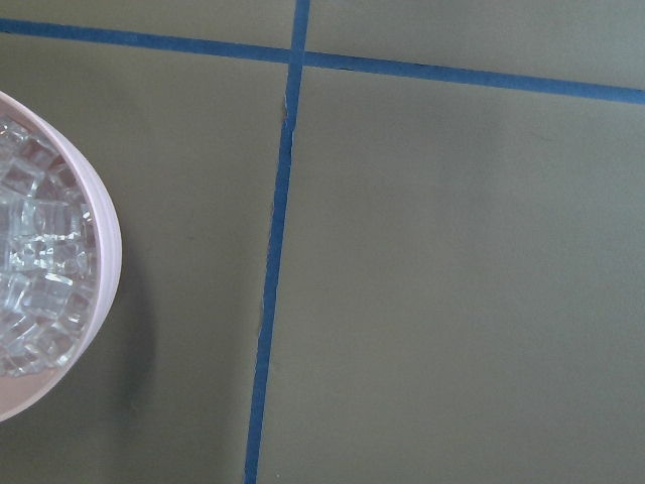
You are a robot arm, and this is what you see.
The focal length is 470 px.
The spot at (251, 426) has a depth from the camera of 35.5 centimetres.
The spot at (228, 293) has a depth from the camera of 34.8 centimetres.
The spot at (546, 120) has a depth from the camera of 33.8 centimetres.
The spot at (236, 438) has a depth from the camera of 35.5 centimetres.
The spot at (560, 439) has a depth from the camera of 35.5 centimetres.
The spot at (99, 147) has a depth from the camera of 34.0 centimetres.
